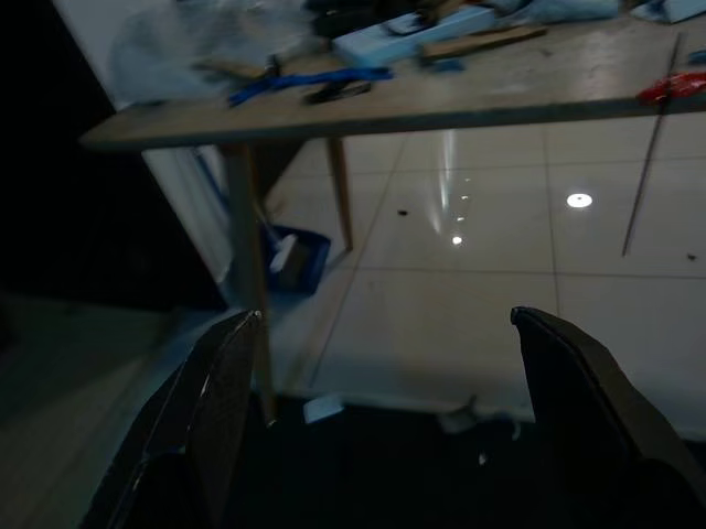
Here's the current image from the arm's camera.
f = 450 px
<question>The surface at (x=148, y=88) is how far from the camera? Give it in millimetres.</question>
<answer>About 612 mm</answer>
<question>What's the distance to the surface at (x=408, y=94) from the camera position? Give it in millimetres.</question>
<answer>About 478 mm</answer>
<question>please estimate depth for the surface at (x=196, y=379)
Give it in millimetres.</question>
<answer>About 80 mm</answer>
